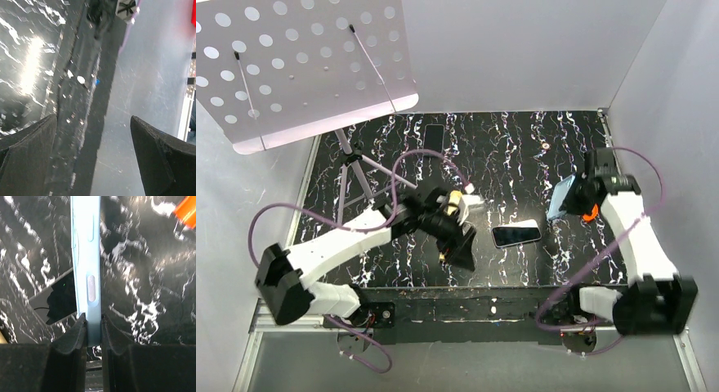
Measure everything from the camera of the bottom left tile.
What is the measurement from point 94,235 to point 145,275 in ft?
0.556

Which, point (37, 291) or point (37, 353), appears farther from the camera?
point (37, 291)

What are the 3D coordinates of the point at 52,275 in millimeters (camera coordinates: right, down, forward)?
(-84, -35, 294)

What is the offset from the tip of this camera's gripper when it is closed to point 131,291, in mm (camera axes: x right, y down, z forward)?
(58, -26, 122)

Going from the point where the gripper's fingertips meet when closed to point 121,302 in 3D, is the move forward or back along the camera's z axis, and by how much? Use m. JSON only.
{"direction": "forward", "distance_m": 0.135}

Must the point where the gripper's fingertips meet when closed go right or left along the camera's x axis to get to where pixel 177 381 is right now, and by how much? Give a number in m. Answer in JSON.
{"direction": "right", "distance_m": 0.018}

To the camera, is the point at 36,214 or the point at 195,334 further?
the point at 195,334

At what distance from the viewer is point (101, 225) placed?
0.238m

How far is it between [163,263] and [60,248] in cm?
16.8

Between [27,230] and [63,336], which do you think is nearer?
[63,336]

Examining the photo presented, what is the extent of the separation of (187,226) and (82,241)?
0.179 m

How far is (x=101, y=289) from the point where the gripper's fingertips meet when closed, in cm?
13.6

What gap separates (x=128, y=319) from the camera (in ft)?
0.968

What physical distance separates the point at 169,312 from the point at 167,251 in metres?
0.102

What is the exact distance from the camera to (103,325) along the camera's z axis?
0.111 m

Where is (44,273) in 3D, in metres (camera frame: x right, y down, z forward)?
(-0.099, -0.037, 0.296)

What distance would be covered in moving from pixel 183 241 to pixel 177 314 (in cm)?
11.9

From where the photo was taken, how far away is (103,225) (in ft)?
0.781

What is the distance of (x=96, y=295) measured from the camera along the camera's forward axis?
0.382 feet

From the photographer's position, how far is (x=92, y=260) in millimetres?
108

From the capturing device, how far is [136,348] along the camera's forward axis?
0.118 ft

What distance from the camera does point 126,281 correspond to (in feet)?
0.872

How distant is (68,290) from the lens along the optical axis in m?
0.292

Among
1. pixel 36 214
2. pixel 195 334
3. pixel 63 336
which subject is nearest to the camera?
pixel 63 336

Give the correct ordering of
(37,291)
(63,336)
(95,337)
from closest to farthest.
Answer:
(63,336) → (95,337) → (37,291)

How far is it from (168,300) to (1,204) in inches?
12.44

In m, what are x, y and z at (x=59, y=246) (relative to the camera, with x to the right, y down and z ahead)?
(-0.065, -0.079, 0.268)
